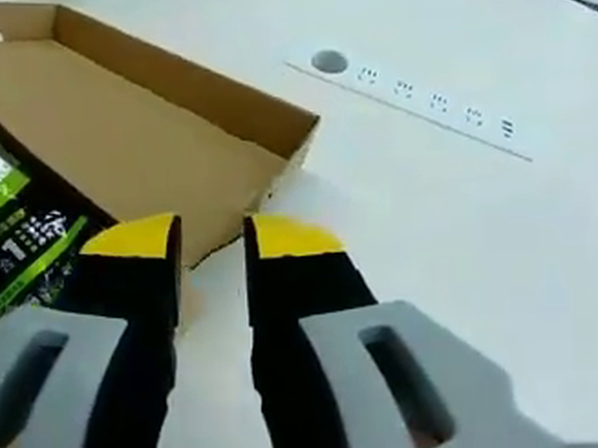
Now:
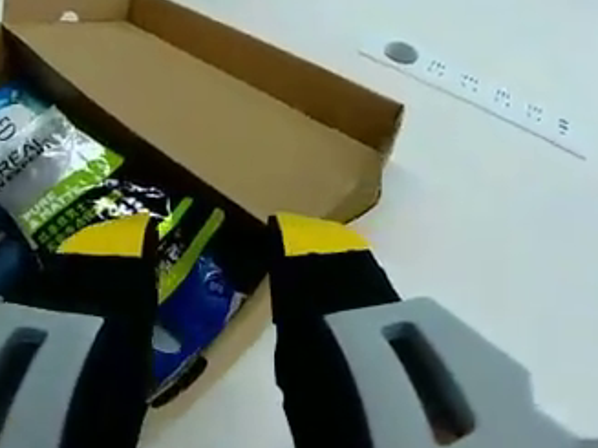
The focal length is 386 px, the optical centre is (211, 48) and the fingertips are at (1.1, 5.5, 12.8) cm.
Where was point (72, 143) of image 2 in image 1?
out of view
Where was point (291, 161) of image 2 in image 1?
[197, 174]
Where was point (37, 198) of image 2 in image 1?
out of view
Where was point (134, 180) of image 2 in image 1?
[35, 200]
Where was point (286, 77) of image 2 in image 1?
[196, 91]
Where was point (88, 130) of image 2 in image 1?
[2, 151]
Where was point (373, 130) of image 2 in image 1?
[287, 141]
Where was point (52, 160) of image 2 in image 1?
out of view
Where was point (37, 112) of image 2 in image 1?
out of view
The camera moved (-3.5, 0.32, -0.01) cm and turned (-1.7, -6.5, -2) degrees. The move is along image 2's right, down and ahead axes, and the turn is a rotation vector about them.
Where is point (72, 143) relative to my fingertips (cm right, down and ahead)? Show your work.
Same point in image 1: out of view, so can't triangulate
Depth ~ 22.7 cm
Right of the camera ~ -8.8 cm
Down from the camera ~ 6.0 cm
From the fingertips = (right, down, depth) - fingertips = (-8.8, 6.0, 22.7) - (1.1, 5.5, 12.8) = (-9.9, 0.5, 9.9) cm
Between the fingers? no
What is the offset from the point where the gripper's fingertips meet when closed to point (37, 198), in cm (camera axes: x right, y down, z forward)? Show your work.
Same point in image 1: out of view, so can't triangulate
Depth ~ 19.1 cm
Right of the camera ~ -9.8 cm
Down from the camera ~ 8.5 cm
From the fingertips = (right, down, depth) - fingertips = (-9.8, 8.5, 19.1) - (1.1, 5.5, 12.8) = (-10.9, 3.0, 6.3) cm
Between the fingers? no
